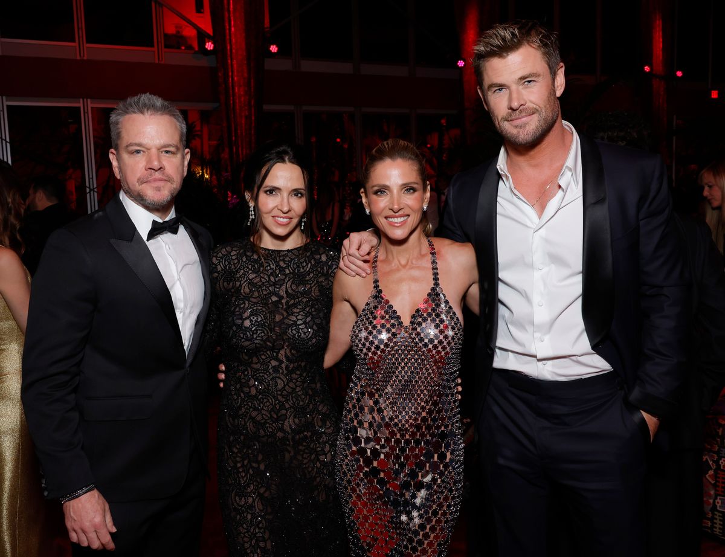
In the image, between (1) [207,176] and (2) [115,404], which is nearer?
(2) [115,404]

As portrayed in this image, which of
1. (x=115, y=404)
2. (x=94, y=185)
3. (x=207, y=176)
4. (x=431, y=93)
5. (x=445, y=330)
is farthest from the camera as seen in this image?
(x=431, y=93)

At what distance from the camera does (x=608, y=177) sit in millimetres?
1937

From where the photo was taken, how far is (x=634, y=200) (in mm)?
1902

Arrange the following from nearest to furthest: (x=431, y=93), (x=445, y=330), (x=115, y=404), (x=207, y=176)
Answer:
(x=115, y=404), (x=445, y=330), (x=207, y=176), (x=431, y=93)

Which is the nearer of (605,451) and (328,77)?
(605,451)

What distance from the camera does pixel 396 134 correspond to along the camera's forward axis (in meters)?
11.1

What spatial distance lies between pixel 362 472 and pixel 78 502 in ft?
3.10

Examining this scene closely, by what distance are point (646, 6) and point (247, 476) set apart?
40.3ft

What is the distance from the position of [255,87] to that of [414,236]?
5.96m

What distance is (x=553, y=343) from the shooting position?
196 centimetres

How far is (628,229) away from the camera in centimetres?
191

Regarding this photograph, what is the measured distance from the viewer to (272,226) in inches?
93.8

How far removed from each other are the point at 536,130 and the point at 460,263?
58cm

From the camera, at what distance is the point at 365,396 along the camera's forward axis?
231cm

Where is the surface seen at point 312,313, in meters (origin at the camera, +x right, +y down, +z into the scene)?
(-0.18, 0.13, 2.35)

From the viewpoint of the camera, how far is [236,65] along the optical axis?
7.61 metres

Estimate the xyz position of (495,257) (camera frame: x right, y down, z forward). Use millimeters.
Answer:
(428, -67, 2062)

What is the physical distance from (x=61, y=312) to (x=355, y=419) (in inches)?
41.7

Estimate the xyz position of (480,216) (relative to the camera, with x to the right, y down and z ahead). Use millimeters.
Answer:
(388, -205, 2119)

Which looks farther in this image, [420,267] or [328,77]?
[328,77]

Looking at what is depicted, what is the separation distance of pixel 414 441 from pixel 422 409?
0.39 ft

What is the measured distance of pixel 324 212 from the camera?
5273 millimetres
